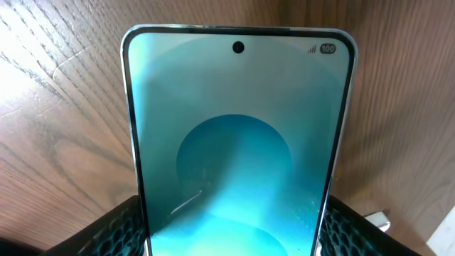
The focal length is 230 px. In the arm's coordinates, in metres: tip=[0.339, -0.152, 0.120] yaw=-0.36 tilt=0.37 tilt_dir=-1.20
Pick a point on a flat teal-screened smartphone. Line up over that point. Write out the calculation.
Flat teal-screened smartphone: pixel (234, 156)
Spot straight below the gripper: (227, 210)
Gap right in the image ~ 0.004 m
Gap up in the image ~ 0.026 m
Image right, in the arm's axes = (cos(yaw), sin(yaw)) = (cos(-0.36), sin(-0.36)) = (0.936, -0.352)
Image up, in the arm's axes = (-sin(yaw), cos(yaw)) = (0.352, 0.936)
Move = gap right * image right + gap up * image up = 0.004 * (0.936, -0.352) + 0.026 * (0.352, 0.936) = (0.013, 0.023) m
New position = tip + move = (0.339, -0.152) + (0.013, 0.023) = (0.352, -0.129) m
Distance to move = sqrt(0.013**2 + 0.023**2) = 0.026 m
Lined up before moving (within 0.02 m)? 0.026 >= 0.02, so no
